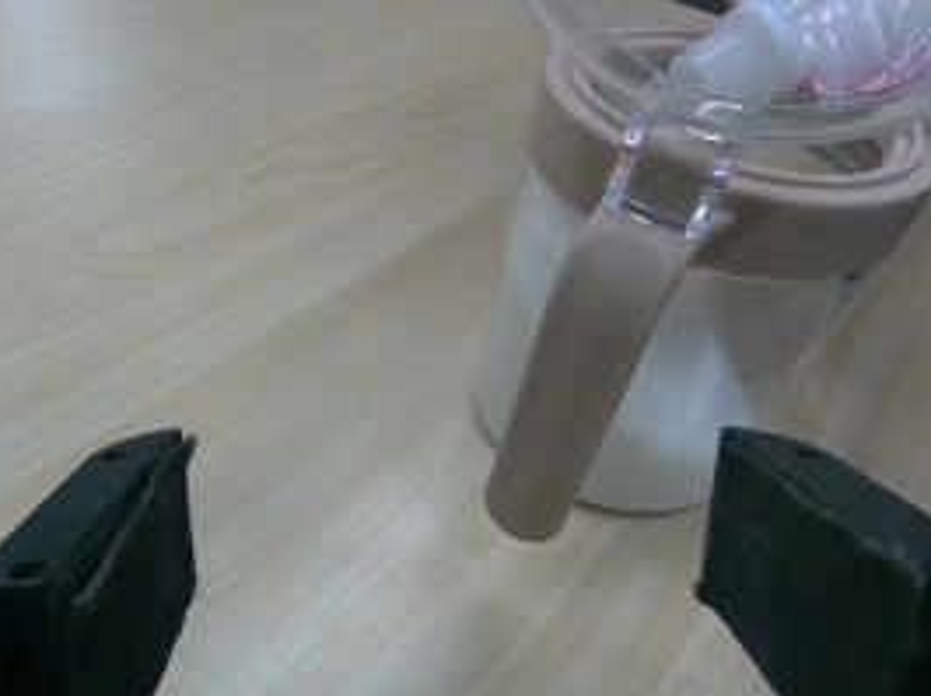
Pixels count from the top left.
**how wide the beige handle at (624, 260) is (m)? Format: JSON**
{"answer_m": 0.017}

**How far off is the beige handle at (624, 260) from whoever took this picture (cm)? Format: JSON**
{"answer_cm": 12.1}

